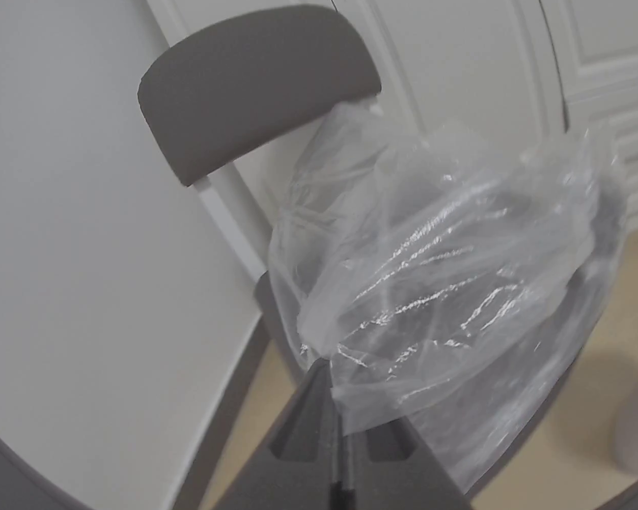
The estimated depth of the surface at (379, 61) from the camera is 17.0 inches.
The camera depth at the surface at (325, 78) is 14.5 inches.
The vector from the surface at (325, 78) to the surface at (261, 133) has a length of 5.6 inches.
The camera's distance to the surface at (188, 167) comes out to 12.8 inches.
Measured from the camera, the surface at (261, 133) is 13.9 inches away.
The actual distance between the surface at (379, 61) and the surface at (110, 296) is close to 30.3 inches.
